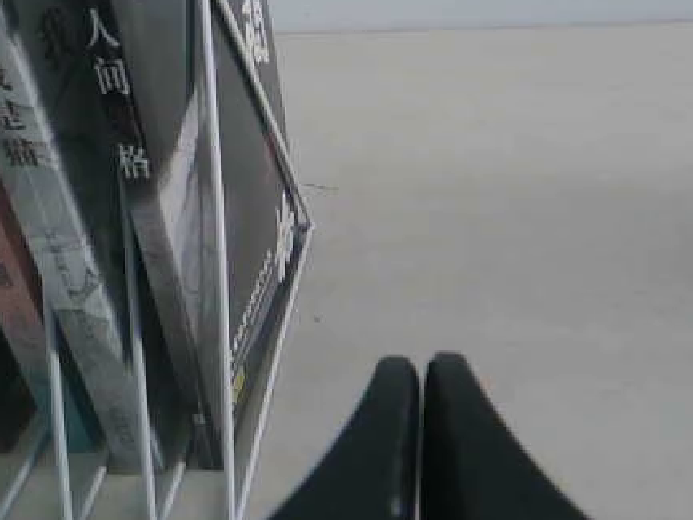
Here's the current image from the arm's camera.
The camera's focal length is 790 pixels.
1. Checking alignment with the rack near x=24, y=500: does the arm go left or right?
Options: left | right
left
2. To point directly at the rack near x=24, y=500, which way does the arm need to shift in the wrist camera view, upward or downward?
Options: up | down
down
3. Along the tool's pointing axis, how far past the tip is the rack near x=24, y=500?
Options: 30 cm | 15 cm
15 cm
